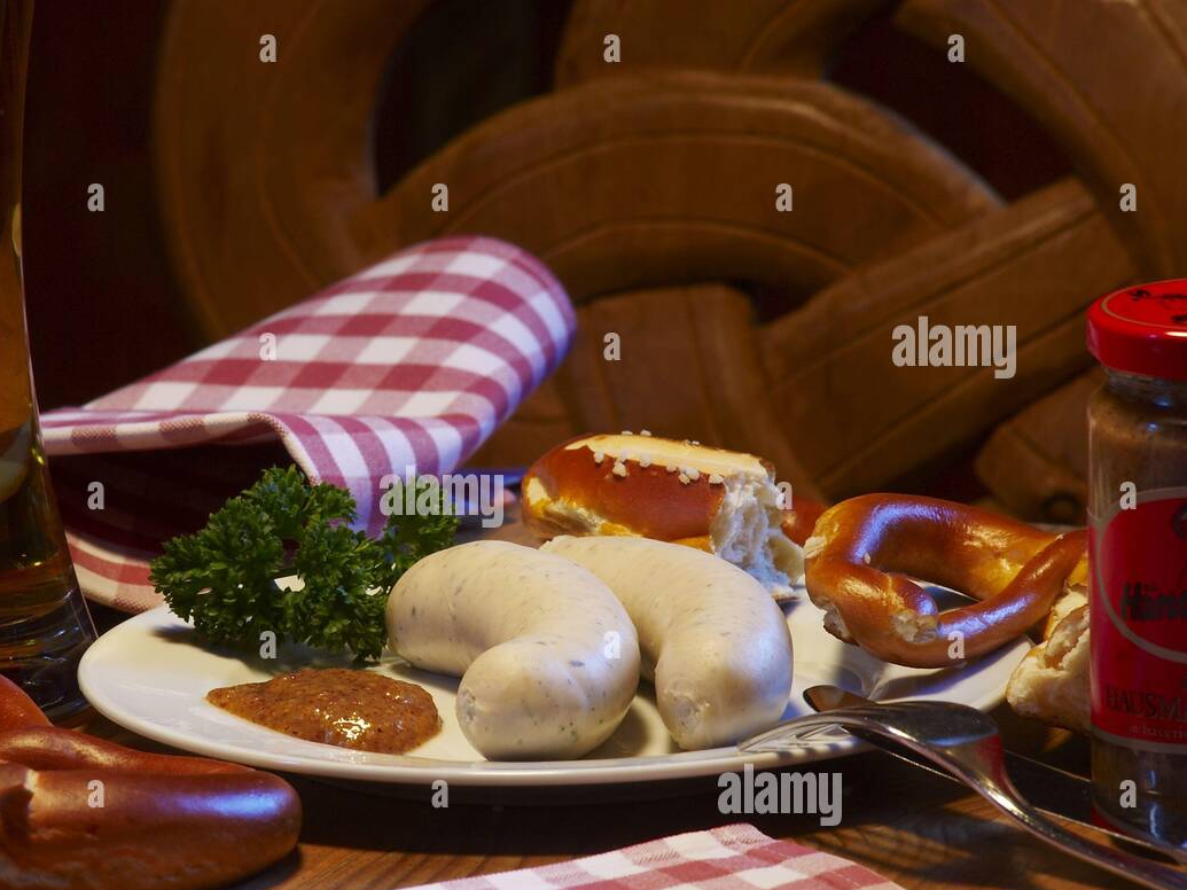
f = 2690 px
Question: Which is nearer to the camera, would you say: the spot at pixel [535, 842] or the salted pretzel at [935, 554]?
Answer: spot at pixel [535, 842]

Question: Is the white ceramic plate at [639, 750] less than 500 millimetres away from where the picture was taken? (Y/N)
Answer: N.

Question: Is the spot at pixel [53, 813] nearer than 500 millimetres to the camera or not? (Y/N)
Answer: N.

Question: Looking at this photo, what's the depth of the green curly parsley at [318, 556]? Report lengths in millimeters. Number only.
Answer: 809

